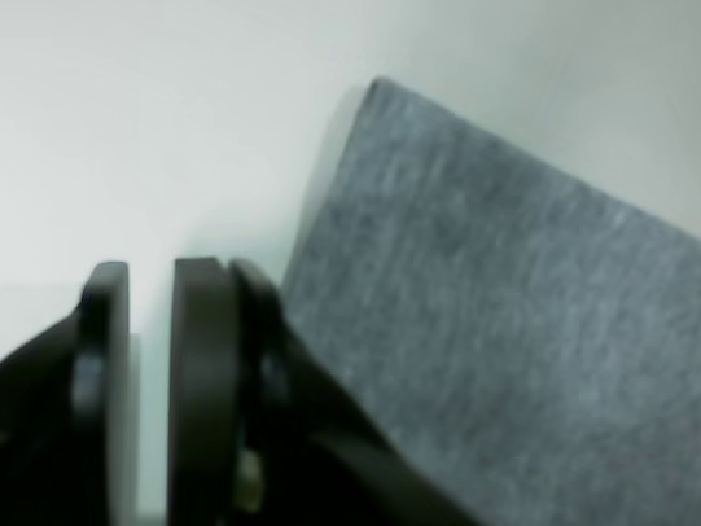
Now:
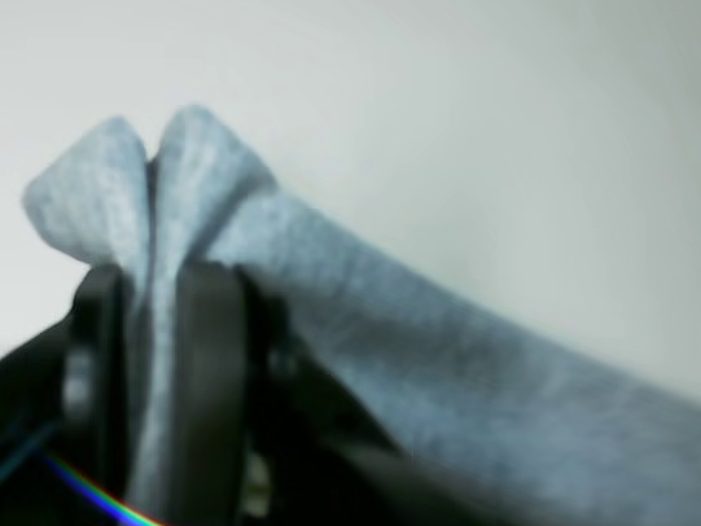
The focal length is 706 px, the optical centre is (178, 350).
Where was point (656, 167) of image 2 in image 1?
out of view
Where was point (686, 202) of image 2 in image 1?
out of view
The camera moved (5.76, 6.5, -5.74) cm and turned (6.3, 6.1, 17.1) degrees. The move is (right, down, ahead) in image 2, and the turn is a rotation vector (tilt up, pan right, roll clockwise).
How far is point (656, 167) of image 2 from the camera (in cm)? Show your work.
Match in image 1: out of view, so can't triangulate
Depth by eye ≈ 26.0 cm
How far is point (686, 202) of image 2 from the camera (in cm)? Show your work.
Match in image 1: out of view, so can't triangulate
Depth by eye ≈ 25.9 cm
